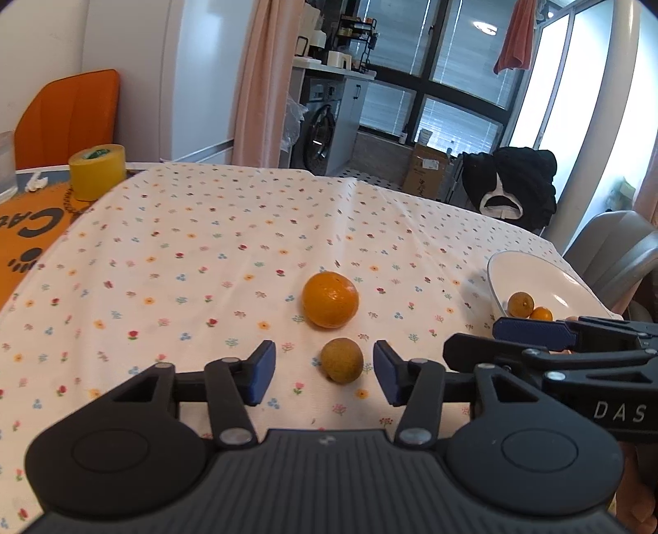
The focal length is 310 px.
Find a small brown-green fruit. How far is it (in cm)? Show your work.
Pixel: (342, 360)
Edges: (325, 344), (358, 377)
Apparent size = √((358 − 325)² + (377 − 344)²) = 47 px
Actual size ≈ 2.8 cm
Depth = focal length × actual size / apparent size = 310 × 2.8 / 47 = 18.5 cm
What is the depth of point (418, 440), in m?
0.058
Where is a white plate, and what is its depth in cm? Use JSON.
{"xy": [539, 275], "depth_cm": 29.0}
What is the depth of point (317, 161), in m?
1.859
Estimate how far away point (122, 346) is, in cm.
15.9
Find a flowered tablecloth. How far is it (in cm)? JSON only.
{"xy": [205, 246], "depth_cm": 25.5}
